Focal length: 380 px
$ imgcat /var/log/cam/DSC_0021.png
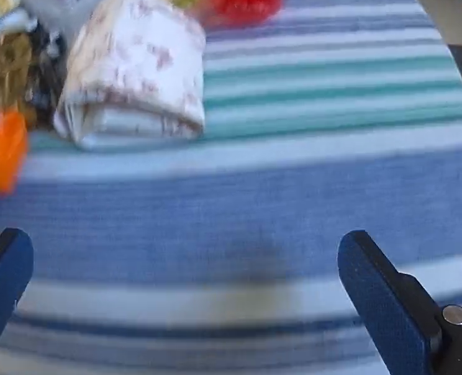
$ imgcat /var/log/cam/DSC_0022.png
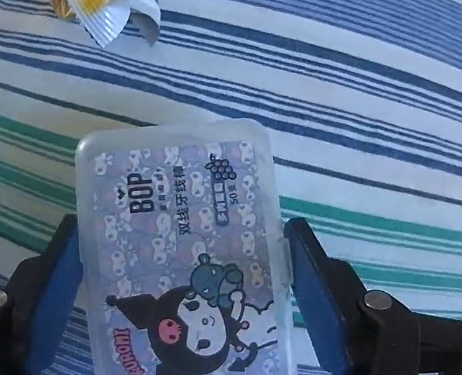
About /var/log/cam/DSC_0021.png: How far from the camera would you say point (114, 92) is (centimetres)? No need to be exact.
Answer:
15 cm.
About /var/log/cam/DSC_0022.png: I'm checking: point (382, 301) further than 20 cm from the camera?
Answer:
no
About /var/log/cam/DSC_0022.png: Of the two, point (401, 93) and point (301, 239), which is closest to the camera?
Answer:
It's point (301, 239).
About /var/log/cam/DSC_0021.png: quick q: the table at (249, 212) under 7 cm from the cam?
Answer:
no
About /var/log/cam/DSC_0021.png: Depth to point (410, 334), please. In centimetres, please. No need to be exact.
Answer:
Around 8 cm.
